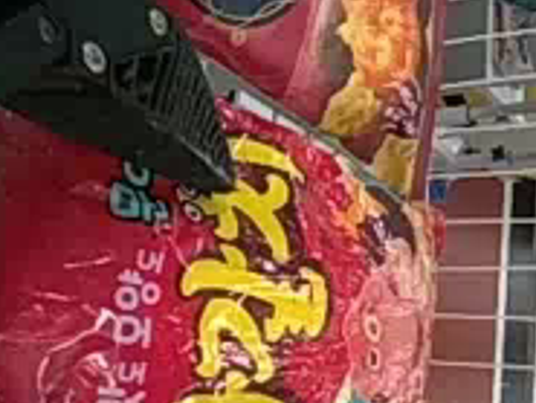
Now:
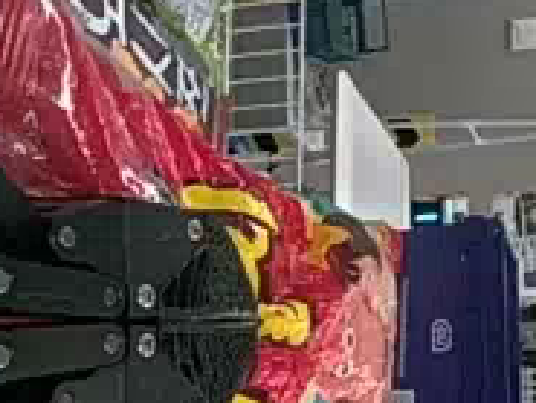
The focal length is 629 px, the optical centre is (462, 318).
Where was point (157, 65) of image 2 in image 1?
out of view
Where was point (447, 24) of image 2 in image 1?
out of view
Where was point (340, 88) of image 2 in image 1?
out of view
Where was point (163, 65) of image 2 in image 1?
out of view
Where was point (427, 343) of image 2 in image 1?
out of view
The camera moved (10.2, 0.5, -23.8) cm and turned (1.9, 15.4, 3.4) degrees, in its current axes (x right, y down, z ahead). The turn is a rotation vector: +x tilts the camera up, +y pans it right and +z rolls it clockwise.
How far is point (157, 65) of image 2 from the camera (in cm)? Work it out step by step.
Match in image 1: out of view, so can't triangulate
Depth by eye ≈ 46.1 cm
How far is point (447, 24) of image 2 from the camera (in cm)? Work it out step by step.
Match in image 1: out of view, so can't triangulate
Depth by eye ≈ 247.5 cm
